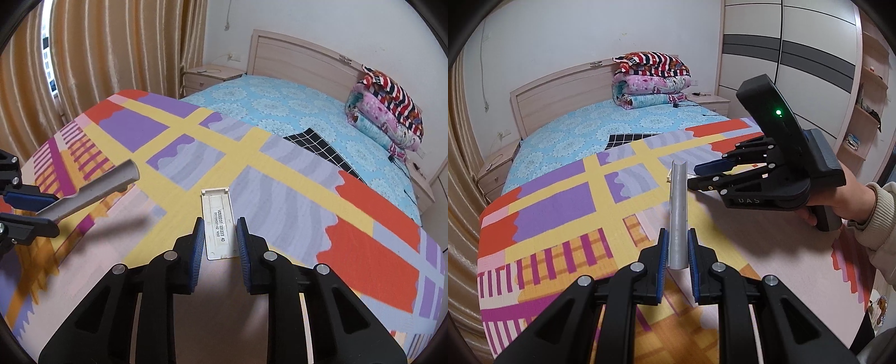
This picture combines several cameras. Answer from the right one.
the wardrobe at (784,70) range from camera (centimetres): 117.0
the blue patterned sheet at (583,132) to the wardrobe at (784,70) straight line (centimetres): 192.9
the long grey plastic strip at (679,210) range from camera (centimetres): 13.4
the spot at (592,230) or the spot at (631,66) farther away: spot at (631,66)
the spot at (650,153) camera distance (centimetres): 27.9
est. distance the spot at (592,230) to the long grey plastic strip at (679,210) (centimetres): 10.9
